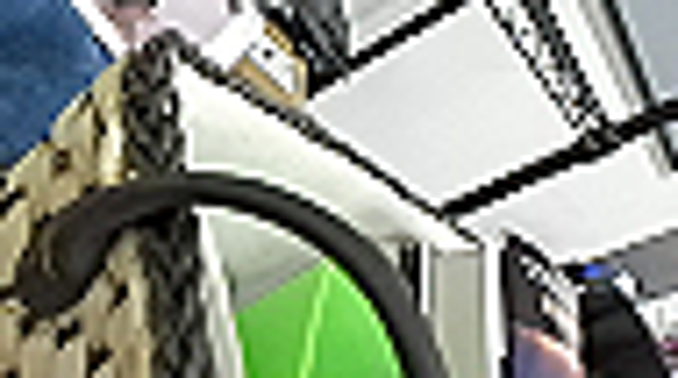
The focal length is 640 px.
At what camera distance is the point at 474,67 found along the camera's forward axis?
1.199 metres

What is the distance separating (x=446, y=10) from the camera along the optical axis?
38.67 inches

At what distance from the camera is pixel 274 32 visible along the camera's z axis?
853 millimetres

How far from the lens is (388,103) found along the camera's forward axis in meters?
1.264

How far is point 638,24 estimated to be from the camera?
3.219 ft

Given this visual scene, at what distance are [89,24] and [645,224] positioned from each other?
64.11 inches

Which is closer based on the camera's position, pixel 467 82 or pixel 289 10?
pixel 289 10

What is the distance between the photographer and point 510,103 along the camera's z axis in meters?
1.298

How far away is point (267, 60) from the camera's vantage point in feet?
2.594

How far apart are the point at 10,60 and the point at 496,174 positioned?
1207mm

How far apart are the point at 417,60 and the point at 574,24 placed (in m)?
0.273

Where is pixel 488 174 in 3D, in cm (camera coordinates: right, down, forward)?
(34.3, -3.2, 150.1)

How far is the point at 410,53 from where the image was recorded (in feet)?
3.788

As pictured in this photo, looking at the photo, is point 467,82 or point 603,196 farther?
point 603,196

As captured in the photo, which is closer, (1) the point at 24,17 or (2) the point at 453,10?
(1) the point at 24,17

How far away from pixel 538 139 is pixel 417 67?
379mm

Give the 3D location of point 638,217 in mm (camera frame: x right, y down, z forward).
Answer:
(790, 77, 1743)
